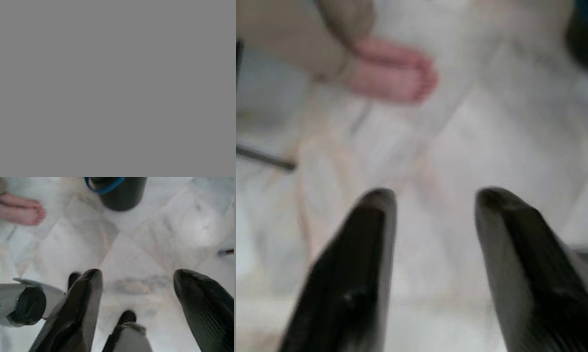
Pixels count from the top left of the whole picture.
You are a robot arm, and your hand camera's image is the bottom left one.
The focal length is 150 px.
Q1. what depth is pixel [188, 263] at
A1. Along the camera's viewing axis, pixel [188, 263] is 706 mm out.

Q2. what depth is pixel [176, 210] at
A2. Along the camera's viewing axis, pixel [176, 210] is 755 mm out.

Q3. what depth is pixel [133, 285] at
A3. Along the camera's viewing axis, pixel [133, 285] is 701 mm out.

